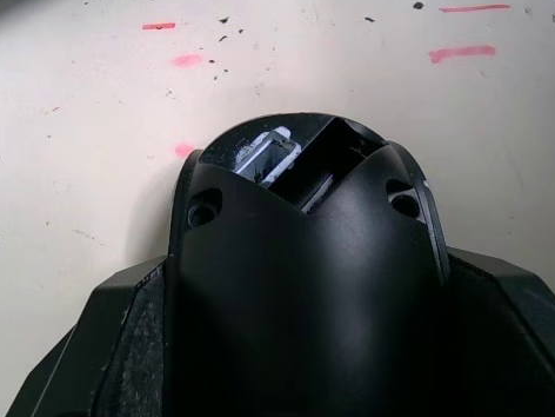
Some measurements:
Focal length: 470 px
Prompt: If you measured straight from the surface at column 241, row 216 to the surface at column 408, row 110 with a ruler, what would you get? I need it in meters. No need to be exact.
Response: ~0.07 meters

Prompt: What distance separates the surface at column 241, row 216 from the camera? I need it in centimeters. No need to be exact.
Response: ~9 centimeters

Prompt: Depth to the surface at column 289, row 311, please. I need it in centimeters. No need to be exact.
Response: ~8 centimeters

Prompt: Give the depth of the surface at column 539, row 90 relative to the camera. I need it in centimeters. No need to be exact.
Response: ~14 centimeters

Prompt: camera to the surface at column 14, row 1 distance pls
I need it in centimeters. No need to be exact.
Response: ~16 centimeters

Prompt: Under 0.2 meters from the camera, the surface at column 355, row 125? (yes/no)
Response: yes

